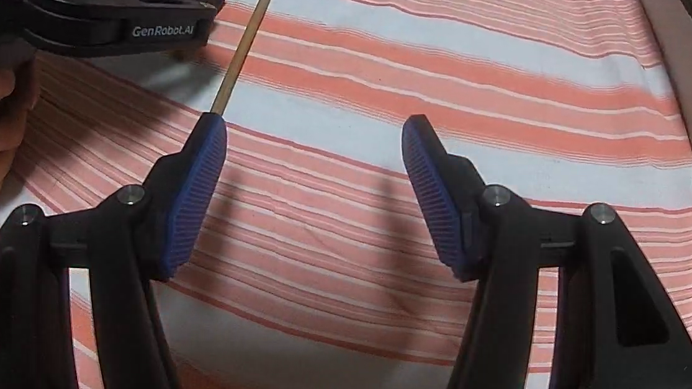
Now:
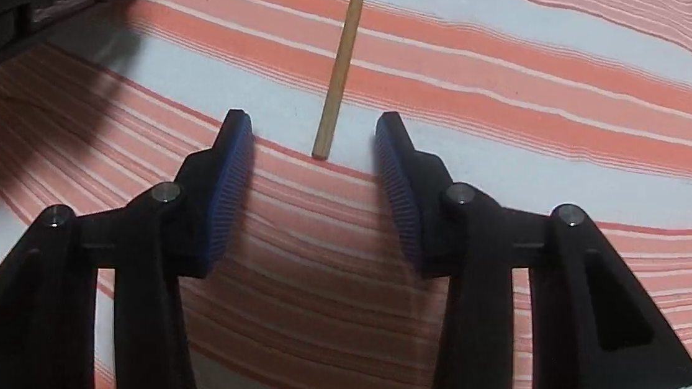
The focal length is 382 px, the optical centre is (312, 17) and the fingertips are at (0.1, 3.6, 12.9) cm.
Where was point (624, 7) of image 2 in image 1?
[503, 16]
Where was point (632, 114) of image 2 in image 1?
[497, 102]
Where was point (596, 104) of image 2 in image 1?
[456, 91]
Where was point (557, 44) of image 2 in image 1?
[425, 44]
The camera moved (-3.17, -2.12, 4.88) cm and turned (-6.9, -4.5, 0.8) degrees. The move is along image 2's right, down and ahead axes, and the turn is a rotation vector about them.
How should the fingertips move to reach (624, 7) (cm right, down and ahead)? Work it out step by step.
Match in image 1: (503, 16)
Lens distortion: too large to triangulate
Depth by eye: about 15.1 cm
Right of the camera: about 16.4 cm
Down from the camera: about -0.5 cm
Offset = (right, down, depth) - fingertips = (16.4, -0.5, 15.1) - (0.1, 3.6, 12.9) = (16.3, -4.1, 2.2) cm
If I closed now, would that point be between the fingertips? no
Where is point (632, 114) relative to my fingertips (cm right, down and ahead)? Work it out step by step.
Match in image 1: (497, 102)
Lens distortion: too large to triangulate
Depth by eye: about 11.4 cm
Right of the camera: about 13.4 cm
Down from the camera: about 4.1 cm
Offset = (right, down, depth) - fingertips = (13.4, 4.1, 11.4) - (0.1, 3.6, 12.9) = (13.3, 0.5, -1.5) cm
If I closed now, would that point be between the fingertips? no
